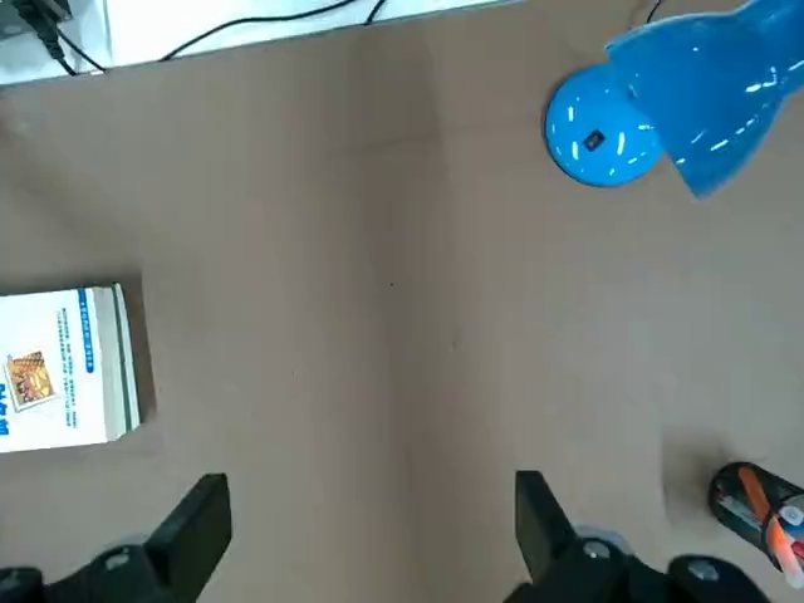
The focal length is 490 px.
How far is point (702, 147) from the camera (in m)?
0.26
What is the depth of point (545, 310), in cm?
57.1
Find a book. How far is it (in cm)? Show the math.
Position in the image: (68, 386)
Edge pixels: (55, 291), (71, 445)
Size in the image = √((71 - 55)² + (445 - 291)²) = 155 px
Real size ≈ 16.6 cm
Distance from the camera = focal length · real size / size in the image = 490 · 16.6 / 155 = 52.5 cm
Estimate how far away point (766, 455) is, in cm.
57.4
